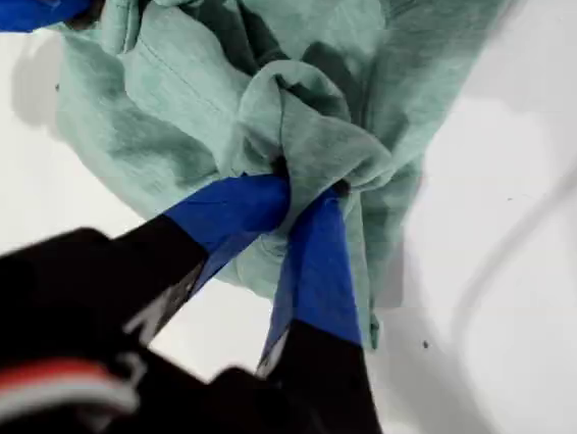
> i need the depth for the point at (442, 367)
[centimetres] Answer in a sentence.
From the viewpoint of this photo, the point at (442, 367) is 23.1cm away.
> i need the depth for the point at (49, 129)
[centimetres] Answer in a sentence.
From the viewpoint of this photo, the point at (49, 129) is 31.6cm away.
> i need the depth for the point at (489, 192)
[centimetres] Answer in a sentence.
From the viewpoint of this photo, the point at (489, 192) is 20.6cm away.
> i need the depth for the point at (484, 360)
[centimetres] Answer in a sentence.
From the viewpoint of this photo, the point at (484, 360) is 22.2cm away.
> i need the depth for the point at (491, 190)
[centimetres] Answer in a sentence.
From the viewpoint of this photo, the point at (491, 190) is 20.5cm away.
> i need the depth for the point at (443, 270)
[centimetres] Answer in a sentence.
From the viewpoint of this photo, the point at (443, 270) is 22.1cm away.
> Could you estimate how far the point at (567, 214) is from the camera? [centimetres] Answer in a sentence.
Judging by eye, the point at (567, 214) is 19.5cm from the camera.
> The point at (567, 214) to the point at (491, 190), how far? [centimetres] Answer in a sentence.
The straight-line distance between the point at (567, 214) and the point at (491, 190) is 2.9cm.
